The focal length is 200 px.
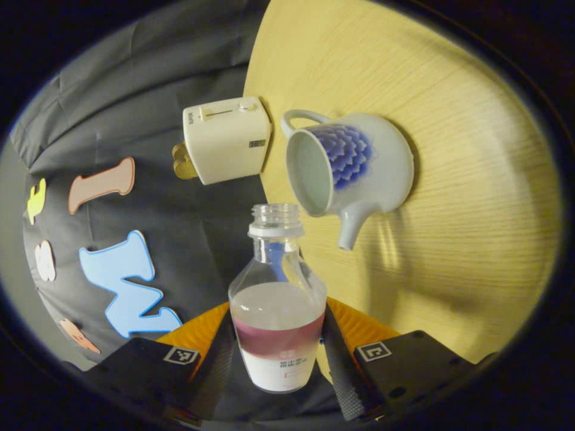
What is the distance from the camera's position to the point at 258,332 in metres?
0.092

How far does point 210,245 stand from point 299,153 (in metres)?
0.418

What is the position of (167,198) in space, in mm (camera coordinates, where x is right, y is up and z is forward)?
(-346, 58, 475)

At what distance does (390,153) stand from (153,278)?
560 millimetres

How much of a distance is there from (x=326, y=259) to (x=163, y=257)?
1.323ft

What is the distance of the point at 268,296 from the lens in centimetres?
9.7

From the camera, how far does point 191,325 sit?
0.089m

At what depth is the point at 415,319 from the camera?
0.460 ft

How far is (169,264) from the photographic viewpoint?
1.356 feet

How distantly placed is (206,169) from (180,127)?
329 millimetres

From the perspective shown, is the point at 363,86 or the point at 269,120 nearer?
the point at 363,86

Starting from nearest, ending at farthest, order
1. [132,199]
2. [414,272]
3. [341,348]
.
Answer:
[341,348]
[414,272]
[132,199]

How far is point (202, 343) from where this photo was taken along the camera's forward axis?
0.073 meters

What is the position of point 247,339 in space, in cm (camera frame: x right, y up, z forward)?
(-2.4, -8.9, 9.6)

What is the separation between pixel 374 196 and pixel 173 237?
19.17 inches

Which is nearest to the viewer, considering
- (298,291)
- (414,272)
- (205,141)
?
(298,291)

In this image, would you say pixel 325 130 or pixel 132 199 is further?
pixel 132 199

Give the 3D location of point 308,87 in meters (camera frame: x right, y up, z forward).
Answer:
(0.031, 0.190, 0.196)

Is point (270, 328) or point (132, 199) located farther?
point (132, 199)

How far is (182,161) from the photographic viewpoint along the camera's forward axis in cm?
37.6

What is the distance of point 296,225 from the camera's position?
0.362 feet

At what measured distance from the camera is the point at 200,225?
47.5 centimetres

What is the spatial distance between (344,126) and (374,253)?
0.503ft
